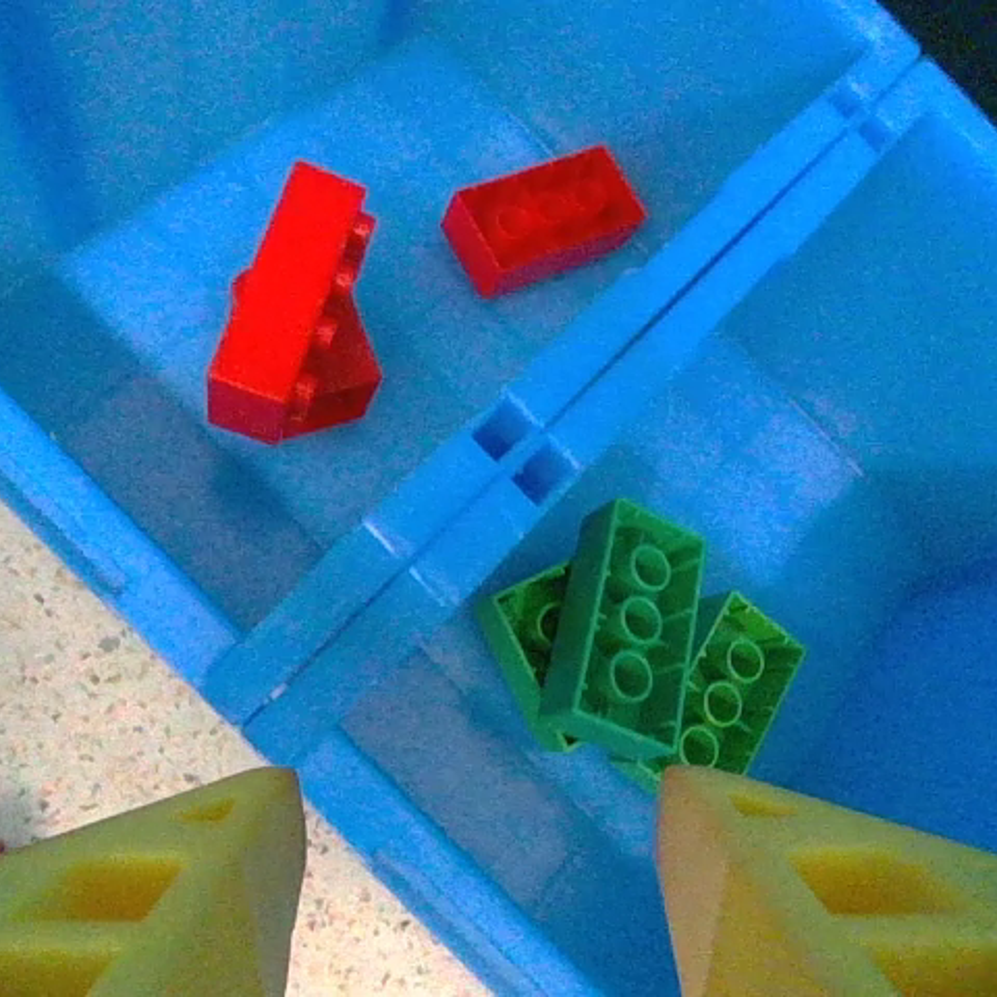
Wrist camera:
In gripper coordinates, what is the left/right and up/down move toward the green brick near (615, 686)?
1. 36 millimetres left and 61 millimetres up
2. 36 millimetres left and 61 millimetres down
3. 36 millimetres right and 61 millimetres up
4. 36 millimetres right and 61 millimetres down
4
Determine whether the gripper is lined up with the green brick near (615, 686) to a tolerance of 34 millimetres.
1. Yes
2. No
2
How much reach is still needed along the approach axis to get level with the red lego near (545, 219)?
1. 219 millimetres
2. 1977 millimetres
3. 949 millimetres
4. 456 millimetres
1
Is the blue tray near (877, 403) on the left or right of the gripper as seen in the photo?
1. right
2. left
1
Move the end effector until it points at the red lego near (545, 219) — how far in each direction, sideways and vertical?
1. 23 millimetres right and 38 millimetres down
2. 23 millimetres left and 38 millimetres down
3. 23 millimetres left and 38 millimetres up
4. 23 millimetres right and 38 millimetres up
4
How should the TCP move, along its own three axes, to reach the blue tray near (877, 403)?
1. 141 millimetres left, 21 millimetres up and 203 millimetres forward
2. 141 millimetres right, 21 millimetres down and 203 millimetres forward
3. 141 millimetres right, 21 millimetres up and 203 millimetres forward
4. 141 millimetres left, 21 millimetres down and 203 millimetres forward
2
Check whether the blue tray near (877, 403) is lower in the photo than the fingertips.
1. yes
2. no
2
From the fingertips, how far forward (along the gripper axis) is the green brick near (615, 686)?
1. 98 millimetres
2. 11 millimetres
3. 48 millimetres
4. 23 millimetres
1
